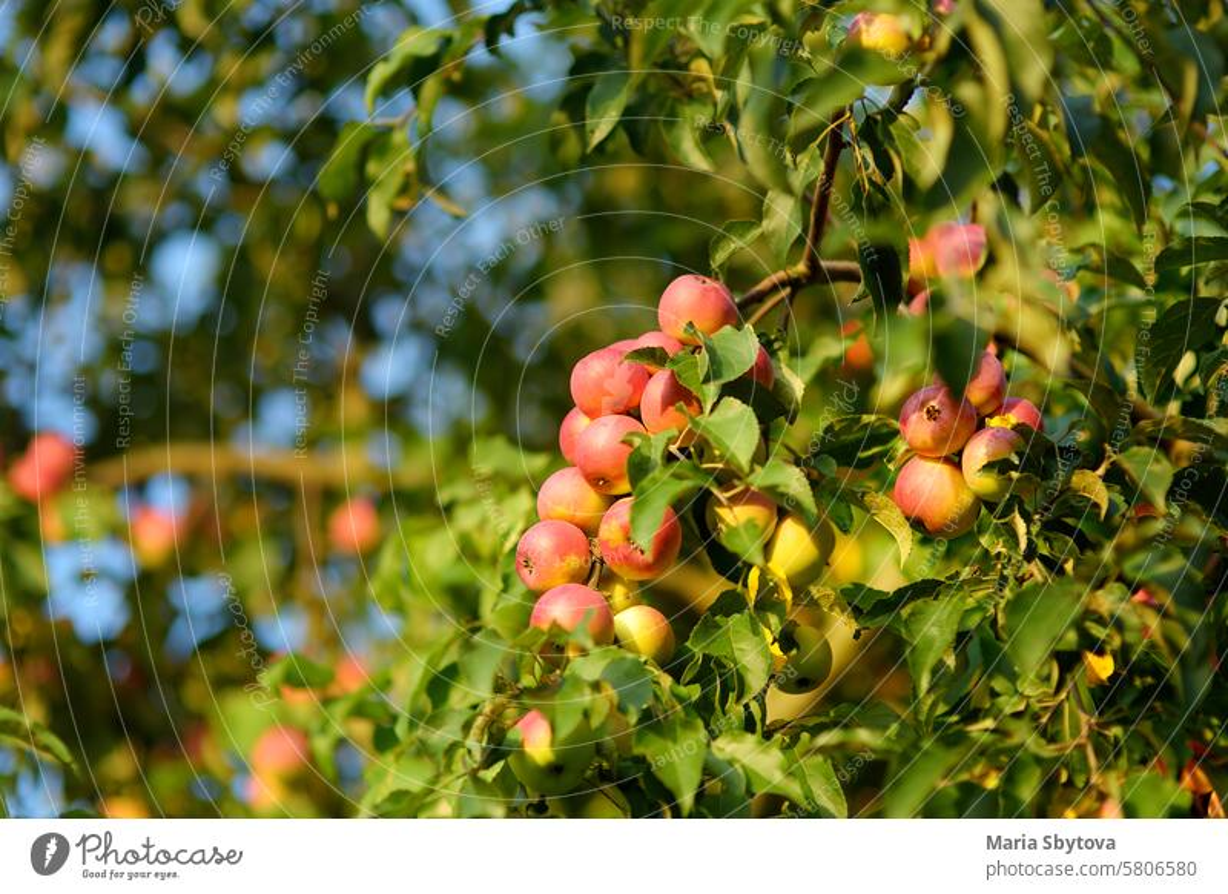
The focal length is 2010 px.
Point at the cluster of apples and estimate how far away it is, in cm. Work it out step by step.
Pixel: (602, 524)
Edge pixels: (570, 787), (694, 275)
Size in pixels = √((694 - 570)² + (787 - 275)²) = 527 px
Real size ≈ 30.8 cm
Depth = focal length × real size / size in pixels = 2010 × 30.8 / 527 = 117.5 cm
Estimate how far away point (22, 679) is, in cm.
182.1
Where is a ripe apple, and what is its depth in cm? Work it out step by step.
Pixel: (550, 754)
Edge pixels: (510, 739), (587, 770)
Size in pixels = √((587 - 510)² + (770 - 739)²) = 83 px
Real size ≈ 4.6 cm
Depth = focal length × real size / size in pixels = 2010 × 4.6 / 83 = 111.4 cm
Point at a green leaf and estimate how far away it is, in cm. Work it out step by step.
Pixel: (387, 177)
Edge pixels: (376, 234), (398, 128)
Size in pixels = √((398 - 376)² + (234 - 128)²) = 108 px
Real size ≈ 8.1 cm
Depth = focal length × real size / size in pixels = 2010 × 8.1 / 108 = 150.8 cm
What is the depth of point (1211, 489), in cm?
115.8
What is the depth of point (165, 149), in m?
2.095
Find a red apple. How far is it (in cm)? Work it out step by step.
Pixel: (937, 496)
Edge pixels: (901, 469), (970, 527)
Size in pixels = √((970 - 901)² + (527 - 469)²) = 90 px
Real size ≈ 5.4 cm
Depth = focal length × real size / size in pixels = 2010 × 5.4 / 90 = 120.6 cm
